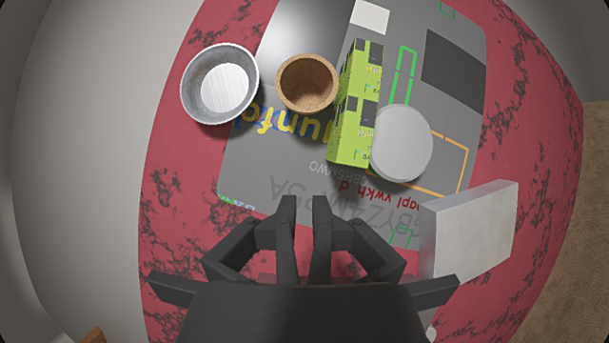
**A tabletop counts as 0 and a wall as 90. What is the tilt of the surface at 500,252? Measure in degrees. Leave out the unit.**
0

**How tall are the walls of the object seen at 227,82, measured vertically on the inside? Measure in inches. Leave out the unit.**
0.9

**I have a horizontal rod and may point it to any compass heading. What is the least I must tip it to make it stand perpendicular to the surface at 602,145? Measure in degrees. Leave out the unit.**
0

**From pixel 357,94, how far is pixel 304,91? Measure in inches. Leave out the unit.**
3.5

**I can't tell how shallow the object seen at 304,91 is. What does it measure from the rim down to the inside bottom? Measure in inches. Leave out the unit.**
1.8

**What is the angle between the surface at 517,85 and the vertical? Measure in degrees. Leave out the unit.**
90

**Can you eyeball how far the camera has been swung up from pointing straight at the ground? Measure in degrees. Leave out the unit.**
6

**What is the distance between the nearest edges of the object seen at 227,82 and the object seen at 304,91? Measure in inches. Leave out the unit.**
0.9

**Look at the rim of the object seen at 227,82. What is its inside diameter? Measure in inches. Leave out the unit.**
3.7

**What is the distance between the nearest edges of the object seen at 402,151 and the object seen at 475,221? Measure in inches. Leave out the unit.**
1.8

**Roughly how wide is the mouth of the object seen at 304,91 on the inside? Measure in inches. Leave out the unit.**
2.0

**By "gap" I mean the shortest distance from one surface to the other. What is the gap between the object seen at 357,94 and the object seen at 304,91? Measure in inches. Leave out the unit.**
0.2

